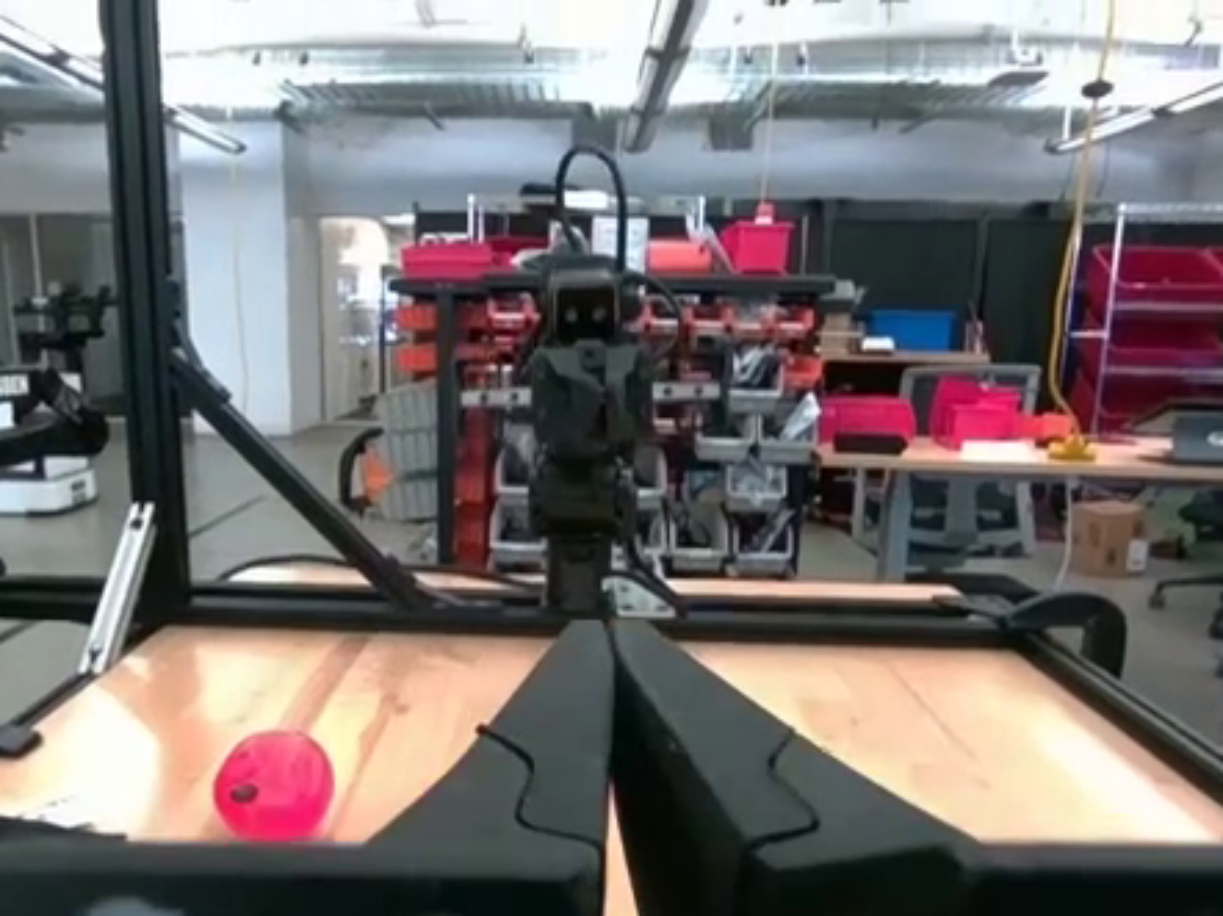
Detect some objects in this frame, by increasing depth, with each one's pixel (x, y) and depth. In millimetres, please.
pink ball: [275, 784]; 446 mm
red plastic bin: [753, 247]; 2239 mm
red plastic bin: [892, 416]; 2435 mm
red plastic bin: [419, 261]; 2676 mm
cardboard box: [1110, 541]; 3531 mm
blue bin: [908, 330]; 3721 mm

